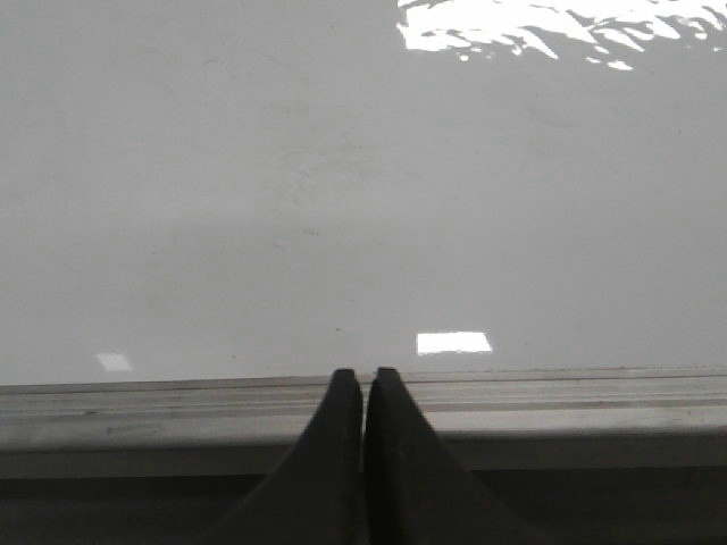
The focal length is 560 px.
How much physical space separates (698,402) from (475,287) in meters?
0.07

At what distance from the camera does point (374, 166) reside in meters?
0.20

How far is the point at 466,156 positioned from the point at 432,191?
2.0 cm

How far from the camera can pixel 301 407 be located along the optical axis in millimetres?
162

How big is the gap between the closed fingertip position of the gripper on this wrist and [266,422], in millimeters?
53

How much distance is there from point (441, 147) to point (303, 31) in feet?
0.21

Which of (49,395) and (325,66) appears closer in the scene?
(49,395)

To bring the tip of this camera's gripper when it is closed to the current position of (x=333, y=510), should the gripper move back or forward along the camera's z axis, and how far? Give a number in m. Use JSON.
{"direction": "back", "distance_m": 0.050}

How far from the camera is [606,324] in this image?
179 millimetres

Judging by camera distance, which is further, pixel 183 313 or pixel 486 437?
pixel 183 313

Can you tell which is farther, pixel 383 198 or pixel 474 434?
pixel 383 198

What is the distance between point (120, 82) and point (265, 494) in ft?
0.57

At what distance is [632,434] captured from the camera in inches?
6.28

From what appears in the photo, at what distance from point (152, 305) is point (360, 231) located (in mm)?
72

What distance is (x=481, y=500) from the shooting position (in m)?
0.07

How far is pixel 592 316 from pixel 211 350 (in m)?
0.12

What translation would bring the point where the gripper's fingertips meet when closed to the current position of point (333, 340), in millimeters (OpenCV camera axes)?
(-10, -4, 65)

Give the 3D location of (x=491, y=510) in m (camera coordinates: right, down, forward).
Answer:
(0.015, 0.032, 0.068)

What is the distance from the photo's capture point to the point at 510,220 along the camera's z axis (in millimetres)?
186

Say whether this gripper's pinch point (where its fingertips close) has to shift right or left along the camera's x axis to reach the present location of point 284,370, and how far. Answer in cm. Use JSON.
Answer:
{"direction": "left", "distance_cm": 2.5}

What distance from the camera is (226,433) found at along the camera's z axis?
0.516 ft

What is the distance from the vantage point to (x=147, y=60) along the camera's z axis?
7.95 inches

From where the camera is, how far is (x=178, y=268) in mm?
186

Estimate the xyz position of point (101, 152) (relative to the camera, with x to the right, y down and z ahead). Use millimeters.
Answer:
(-90, -33, 194)

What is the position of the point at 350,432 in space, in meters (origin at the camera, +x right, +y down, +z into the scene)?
(-0.002, 0.028, 0.087)
